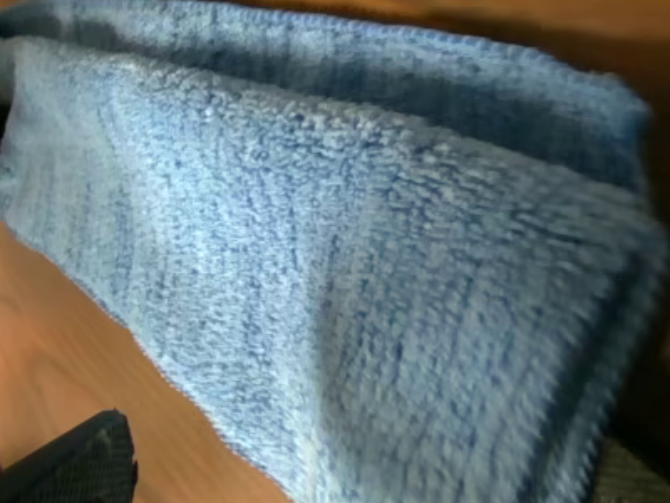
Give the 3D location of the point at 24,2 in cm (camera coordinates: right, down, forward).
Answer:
(-12.7, -10.1, 22.3)

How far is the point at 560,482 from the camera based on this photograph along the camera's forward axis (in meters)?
0.077

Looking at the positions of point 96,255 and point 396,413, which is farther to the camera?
point 96,255

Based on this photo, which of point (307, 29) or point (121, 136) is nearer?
point (307, 29)

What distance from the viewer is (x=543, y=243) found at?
0.072m

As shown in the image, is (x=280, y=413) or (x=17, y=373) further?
(x=17, y=373)

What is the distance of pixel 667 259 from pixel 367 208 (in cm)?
4.5

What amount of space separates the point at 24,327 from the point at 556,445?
0.339 metres

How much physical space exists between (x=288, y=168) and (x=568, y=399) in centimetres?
6.6

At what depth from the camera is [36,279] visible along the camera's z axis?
30.0 centimetres

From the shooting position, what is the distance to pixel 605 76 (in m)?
0.079

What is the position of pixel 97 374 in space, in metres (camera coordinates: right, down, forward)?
(-0.113, 0.059, 0.261)

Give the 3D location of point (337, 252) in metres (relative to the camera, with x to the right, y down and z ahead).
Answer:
(0.001, 0.000, 0.100)

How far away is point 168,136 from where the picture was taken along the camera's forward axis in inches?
5.50

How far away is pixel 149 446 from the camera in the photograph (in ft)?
0.761

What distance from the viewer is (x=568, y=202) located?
71 millimetres

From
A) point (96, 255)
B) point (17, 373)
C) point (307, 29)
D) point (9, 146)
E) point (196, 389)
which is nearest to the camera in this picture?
point (307, 29)

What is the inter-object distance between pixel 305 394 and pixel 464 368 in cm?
4.2

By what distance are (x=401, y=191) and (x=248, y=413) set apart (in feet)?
0.259

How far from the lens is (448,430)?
8.2 cm

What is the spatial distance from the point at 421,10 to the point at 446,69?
16mm

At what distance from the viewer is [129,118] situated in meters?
0.152

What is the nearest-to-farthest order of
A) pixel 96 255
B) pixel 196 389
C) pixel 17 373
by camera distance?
pixel 196 389, pixel 96 255, pixel 17 373
